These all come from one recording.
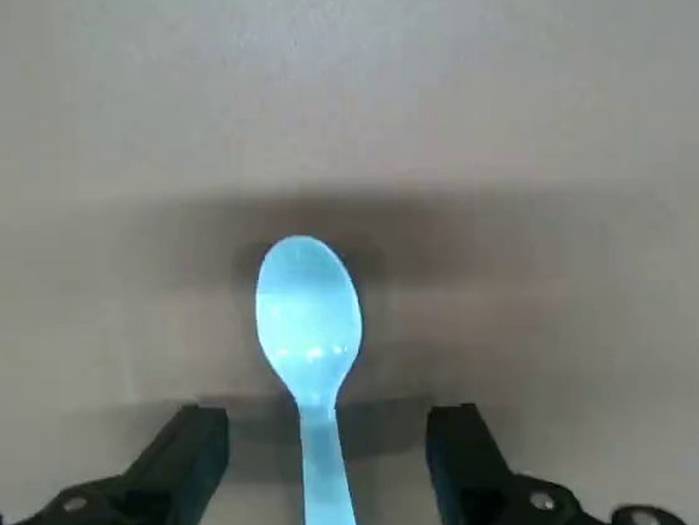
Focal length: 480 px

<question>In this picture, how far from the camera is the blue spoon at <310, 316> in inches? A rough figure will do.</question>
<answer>6</answer>
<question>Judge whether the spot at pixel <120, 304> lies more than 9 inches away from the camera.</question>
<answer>No</answer>
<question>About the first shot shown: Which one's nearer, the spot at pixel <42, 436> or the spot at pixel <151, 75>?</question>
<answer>spot at pixel <151, 75></answer>
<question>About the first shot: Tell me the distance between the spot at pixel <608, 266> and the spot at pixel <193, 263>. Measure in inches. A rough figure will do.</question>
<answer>5</answer>
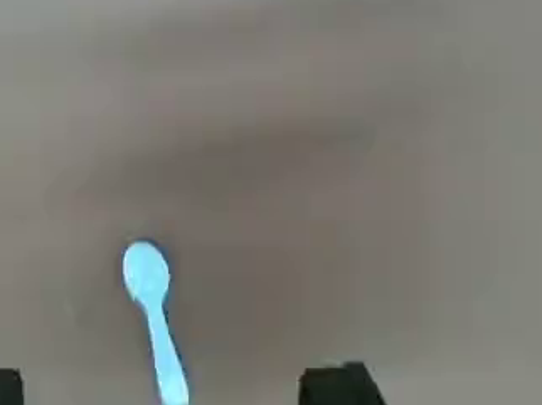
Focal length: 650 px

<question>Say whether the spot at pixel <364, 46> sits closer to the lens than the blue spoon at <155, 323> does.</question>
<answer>Yes</answer>
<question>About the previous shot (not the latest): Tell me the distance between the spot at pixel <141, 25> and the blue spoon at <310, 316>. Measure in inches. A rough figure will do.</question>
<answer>4</answer>
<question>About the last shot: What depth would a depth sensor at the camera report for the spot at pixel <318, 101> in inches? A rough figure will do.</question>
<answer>17</answer>
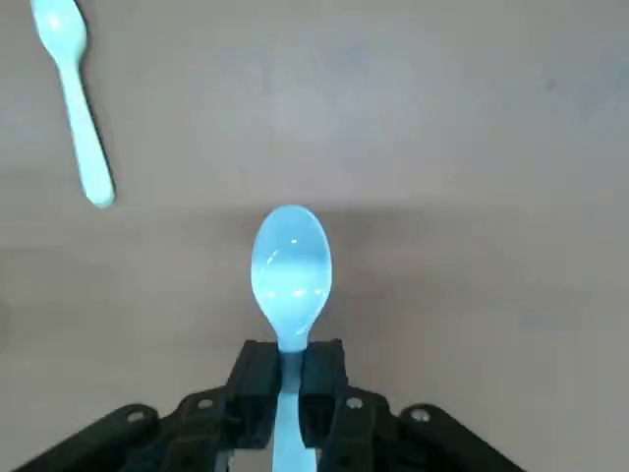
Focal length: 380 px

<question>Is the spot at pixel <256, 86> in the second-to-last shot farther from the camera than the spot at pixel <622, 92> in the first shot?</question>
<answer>Yes</answer>
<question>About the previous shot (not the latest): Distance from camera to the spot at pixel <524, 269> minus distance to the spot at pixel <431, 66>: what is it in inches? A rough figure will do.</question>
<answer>3</answer>
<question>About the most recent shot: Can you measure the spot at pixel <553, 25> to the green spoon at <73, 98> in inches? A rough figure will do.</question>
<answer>14</answer>
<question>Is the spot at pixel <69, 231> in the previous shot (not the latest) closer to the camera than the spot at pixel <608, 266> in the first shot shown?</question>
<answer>No</answer>
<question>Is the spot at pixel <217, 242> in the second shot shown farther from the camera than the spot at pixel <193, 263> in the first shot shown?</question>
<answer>Yes</answer>
